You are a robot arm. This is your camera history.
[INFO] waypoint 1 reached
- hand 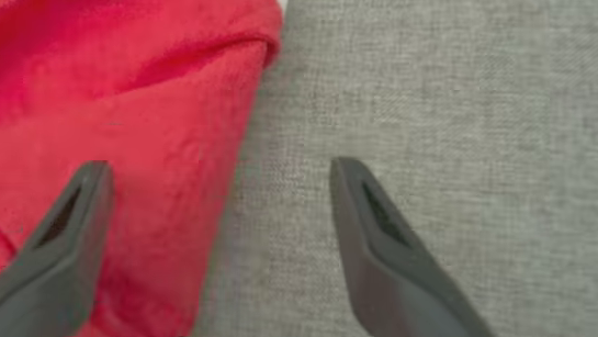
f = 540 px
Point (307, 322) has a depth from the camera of 134 mm.
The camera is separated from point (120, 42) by 125 mm.
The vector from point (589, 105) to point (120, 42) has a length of 111 mm.
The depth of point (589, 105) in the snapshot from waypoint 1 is 138 mm.
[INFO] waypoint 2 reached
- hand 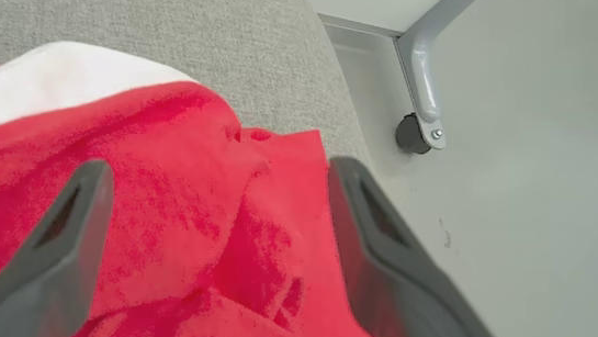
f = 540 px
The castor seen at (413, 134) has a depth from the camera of 906 mm.
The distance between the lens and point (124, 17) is 260 mm.
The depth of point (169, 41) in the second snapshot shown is 271 mm.
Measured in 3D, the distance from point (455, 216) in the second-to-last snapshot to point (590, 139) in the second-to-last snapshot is 35 mm.
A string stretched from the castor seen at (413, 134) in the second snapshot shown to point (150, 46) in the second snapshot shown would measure 693 mm.
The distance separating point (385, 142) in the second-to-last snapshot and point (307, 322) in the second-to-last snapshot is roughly 48 mm.
